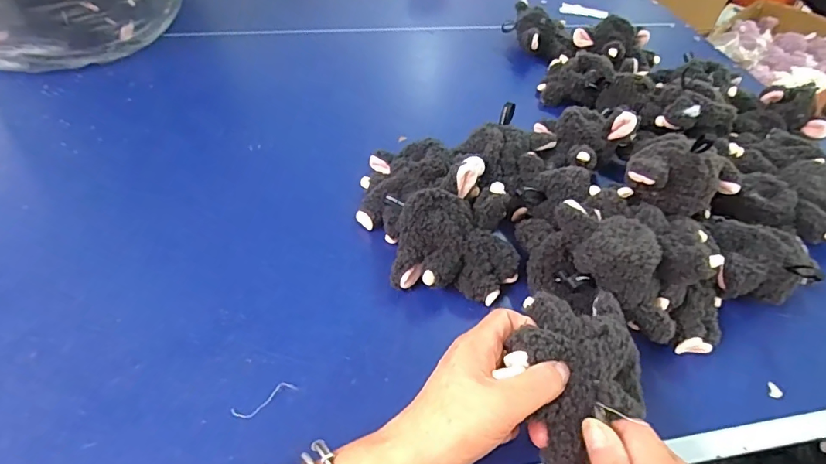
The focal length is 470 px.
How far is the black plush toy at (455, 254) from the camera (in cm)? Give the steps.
Endpoints: (393, 262), (520, 262)
Physical size ≈ 12.2 cm
Size in the image = 520 − 393 = 127 px
Depth = focal length × physical size ÷ size in the image = 470 × 12.2 ÷ 127 = 45.1 cm
